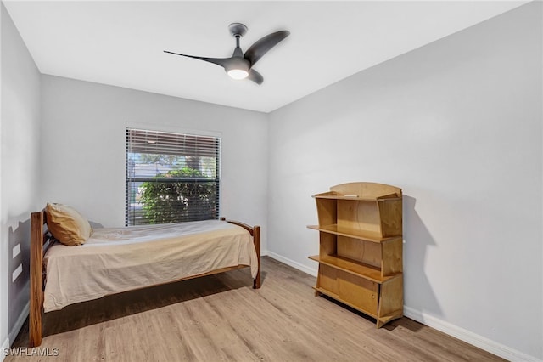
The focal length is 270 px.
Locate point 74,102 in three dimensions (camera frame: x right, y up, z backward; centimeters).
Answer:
(-236, 94, -323)

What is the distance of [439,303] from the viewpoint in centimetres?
232

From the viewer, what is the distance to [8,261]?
2.02m

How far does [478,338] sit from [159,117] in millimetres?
4132

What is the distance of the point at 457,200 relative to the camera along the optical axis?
220 centimetres

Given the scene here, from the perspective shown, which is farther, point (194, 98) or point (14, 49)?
point (194, 98)

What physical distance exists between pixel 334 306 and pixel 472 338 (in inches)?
44.4

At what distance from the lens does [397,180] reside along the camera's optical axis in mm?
2639

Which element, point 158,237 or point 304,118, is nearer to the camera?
point 158,237

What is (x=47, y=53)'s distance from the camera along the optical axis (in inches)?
103

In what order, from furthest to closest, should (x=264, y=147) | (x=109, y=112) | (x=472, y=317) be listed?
(x=264, y=147)
(x=109, y=112)
(x=472, y=317)

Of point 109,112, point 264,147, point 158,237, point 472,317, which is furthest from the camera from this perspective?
point 264,147

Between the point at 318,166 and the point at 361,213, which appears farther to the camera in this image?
the point at 318,166

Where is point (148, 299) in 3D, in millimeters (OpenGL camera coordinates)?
(-1320, -1274, -2912)

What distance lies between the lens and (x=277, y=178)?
14.5 feet

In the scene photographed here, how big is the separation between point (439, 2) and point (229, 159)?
3207mm

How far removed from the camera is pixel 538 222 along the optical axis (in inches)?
71.2

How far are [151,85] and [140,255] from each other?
2138mm

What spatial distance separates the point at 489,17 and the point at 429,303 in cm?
234

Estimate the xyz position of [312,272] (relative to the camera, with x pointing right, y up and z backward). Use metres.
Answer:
(0.56, -1.23, -3.66)

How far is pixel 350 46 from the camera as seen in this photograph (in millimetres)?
2465

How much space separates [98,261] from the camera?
2285mm

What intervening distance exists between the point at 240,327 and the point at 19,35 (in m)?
3.09
